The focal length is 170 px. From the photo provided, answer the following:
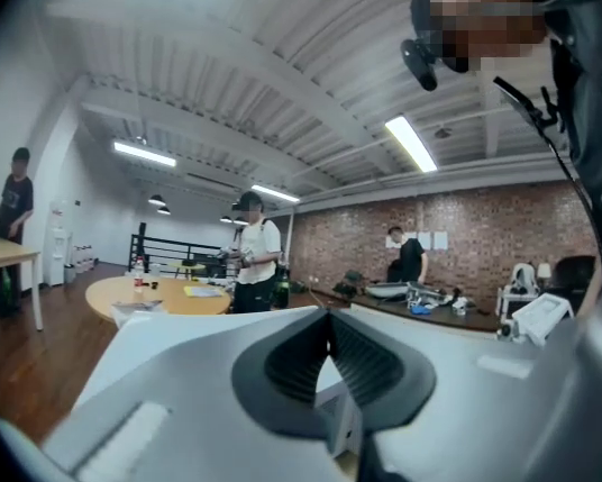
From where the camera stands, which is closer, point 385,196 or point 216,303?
point 216,303

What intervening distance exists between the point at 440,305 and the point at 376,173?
286.3 centimetres

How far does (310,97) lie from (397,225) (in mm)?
2529

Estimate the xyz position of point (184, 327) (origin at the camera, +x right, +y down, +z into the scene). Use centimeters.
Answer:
(-21.3, 15.8, 27.0)

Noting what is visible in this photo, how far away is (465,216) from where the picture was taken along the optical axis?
1.91m

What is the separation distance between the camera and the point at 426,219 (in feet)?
7.90

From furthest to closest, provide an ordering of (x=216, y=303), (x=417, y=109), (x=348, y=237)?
(x=348, y=237), (x=417, y=109), (x=216, y=303)

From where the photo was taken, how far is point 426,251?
7.786 feet

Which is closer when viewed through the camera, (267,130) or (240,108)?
(240,108)

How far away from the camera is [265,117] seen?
2.01 meters

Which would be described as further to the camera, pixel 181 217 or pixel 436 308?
pixel 181 217

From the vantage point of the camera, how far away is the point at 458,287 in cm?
191.7

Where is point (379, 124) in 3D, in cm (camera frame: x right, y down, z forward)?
(100.5, -155.3, 180.1)

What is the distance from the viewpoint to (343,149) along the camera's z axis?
2.59 meters

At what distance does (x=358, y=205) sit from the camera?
139.55 inches

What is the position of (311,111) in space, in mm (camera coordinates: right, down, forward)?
(81, -1374, 1522)

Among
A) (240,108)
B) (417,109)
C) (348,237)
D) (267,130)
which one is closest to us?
(417,109)

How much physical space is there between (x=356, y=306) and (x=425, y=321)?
551 mm

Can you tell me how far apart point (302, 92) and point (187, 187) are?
4407mm

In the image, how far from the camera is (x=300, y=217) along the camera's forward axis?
5.16 m

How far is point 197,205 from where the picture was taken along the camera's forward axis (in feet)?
15.23

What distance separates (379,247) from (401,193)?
1.13 m

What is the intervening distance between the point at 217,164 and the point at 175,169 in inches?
43.72
